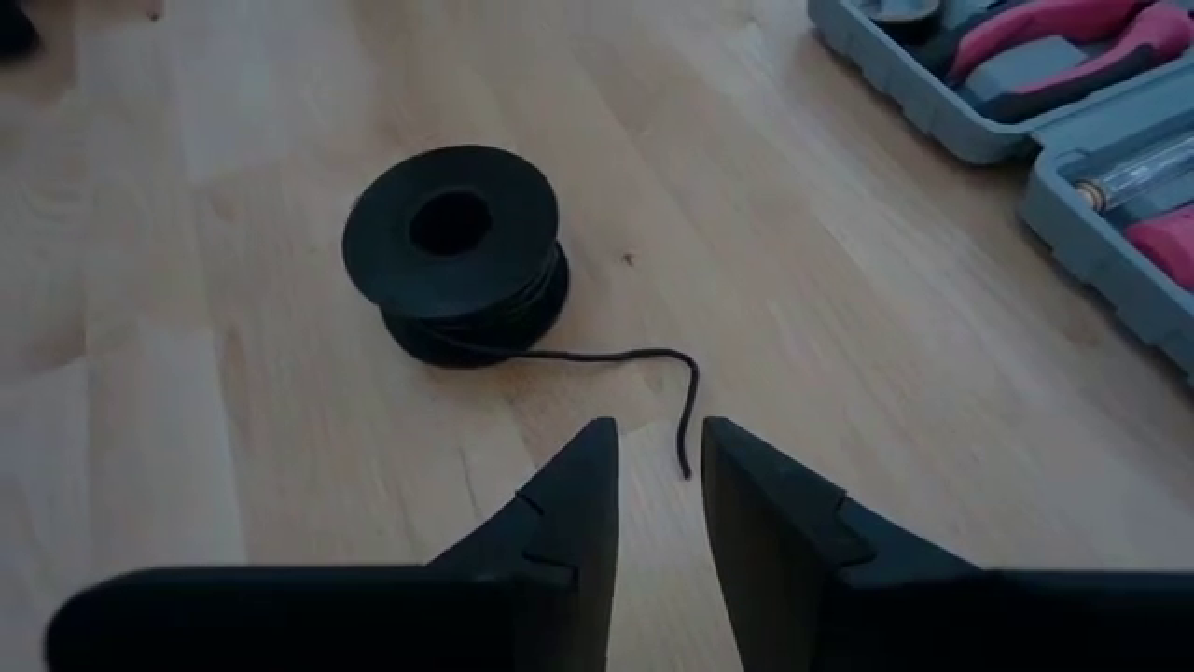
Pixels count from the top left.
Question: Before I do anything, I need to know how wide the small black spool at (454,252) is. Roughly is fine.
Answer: 6 cm

